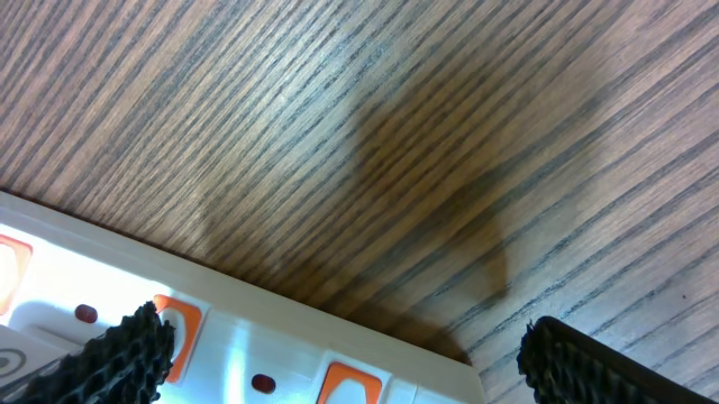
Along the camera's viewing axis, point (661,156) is 10 cm out.
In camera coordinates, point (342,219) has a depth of 11 cm.
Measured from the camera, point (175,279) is 11 cm away.
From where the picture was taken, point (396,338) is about 12 cm away.
